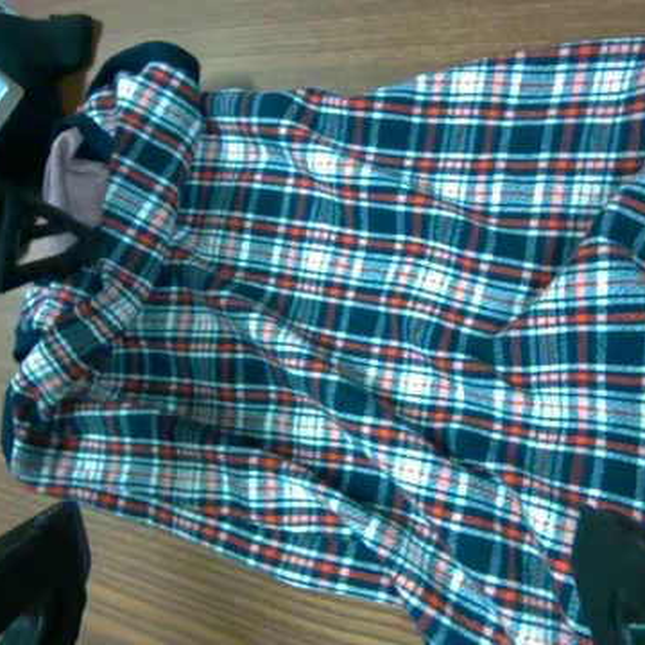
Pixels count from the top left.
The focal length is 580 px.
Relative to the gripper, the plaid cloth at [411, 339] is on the right.
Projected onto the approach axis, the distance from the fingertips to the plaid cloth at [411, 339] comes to 27.4 cm.
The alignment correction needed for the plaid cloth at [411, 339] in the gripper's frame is 4.2 cm right and 10.0 cm down.
